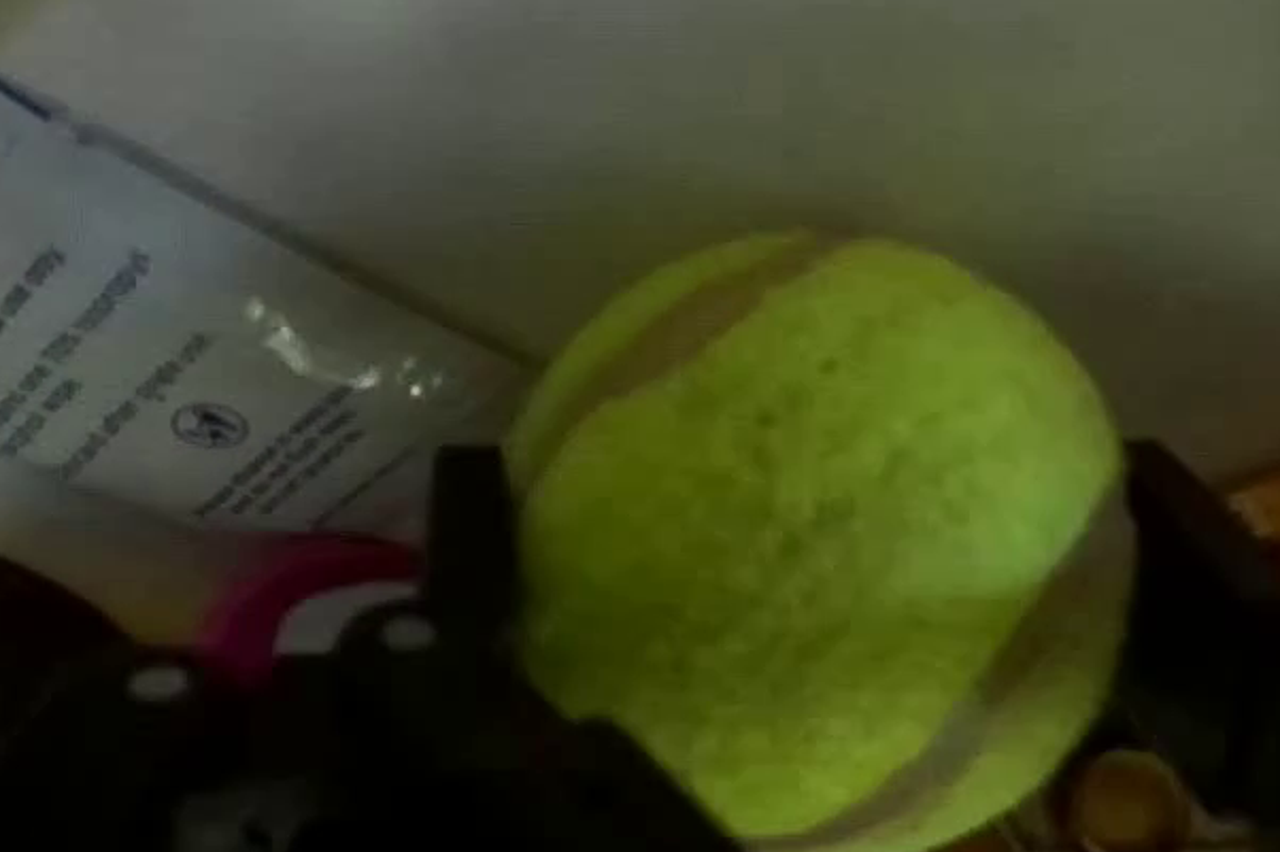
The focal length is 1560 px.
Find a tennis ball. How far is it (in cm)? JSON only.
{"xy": [817, 462], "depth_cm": 13.5}
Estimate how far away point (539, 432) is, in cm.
15.1
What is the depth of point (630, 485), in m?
0.140
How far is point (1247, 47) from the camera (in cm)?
15.0
